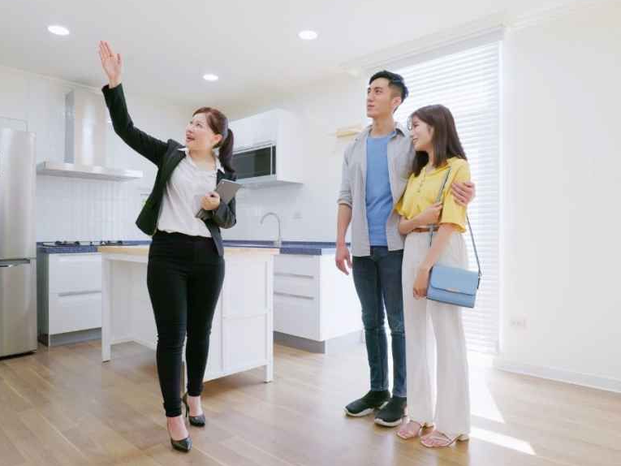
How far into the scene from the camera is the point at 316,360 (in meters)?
3.24

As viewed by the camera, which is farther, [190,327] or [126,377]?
[126,377]

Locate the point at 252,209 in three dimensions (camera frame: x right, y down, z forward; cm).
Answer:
(-67, -28, 514)

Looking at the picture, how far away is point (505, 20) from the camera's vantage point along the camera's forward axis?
3.00 m

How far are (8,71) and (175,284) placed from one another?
3573 mm

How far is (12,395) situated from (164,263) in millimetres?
1488

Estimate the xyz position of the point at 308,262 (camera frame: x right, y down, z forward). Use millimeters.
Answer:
(-11, 235, 3464)

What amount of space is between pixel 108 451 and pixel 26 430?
51 cm

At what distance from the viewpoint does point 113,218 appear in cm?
472

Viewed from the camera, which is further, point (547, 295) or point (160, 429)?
point (547, 295)

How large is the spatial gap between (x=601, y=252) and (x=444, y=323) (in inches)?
61.2

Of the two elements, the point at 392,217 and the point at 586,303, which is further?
the point at 586,303

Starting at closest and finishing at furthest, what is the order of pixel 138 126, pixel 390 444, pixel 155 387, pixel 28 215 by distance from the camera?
pixel 390 444, pixel 155 387, pixel 28 215, pixel 138 126

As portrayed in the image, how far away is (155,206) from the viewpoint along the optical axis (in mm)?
1829

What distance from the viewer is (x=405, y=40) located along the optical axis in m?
3.46

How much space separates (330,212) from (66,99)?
9.27ft

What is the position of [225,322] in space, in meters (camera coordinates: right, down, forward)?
(-0.49, 0.52, 2.54)

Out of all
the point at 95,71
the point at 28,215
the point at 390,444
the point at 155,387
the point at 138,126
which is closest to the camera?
the point at 390,444

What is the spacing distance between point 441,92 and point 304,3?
4.33ft

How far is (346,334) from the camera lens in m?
3.63

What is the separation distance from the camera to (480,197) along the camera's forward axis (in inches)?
128

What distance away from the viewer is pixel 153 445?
186cm

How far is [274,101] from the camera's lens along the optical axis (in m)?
4.92
